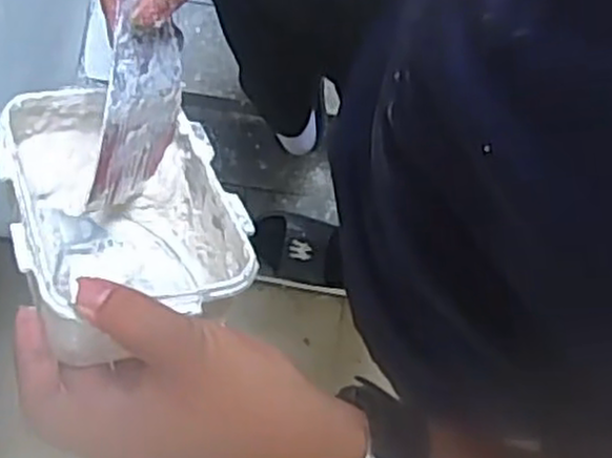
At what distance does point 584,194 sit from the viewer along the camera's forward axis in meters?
0.267

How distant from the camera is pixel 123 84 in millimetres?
333

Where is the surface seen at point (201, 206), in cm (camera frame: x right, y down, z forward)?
(-5.2, -1.2, 38.4)

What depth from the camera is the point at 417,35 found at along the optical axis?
0.379m

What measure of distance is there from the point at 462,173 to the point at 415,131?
4.7cm

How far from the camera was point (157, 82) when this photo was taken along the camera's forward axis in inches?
14.22

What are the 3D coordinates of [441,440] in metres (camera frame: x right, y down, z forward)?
(0.056, 0.090, 0.365)

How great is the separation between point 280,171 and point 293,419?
1097 millimetres

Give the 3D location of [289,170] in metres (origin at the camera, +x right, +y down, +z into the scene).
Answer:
(-0.033, -0.107, 1.401)

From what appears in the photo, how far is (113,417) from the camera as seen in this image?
1.041 feet

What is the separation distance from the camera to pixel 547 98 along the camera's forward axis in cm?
28.7

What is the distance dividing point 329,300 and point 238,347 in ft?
4.187

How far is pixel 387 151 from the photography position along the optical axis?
409mm

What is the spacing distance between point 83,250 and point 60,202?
3.3 centimetres

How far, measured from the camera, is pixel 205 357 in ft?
1.026

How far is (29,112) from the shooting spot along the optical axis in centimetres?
37.9

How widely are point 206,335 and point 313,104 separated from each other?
0.851m
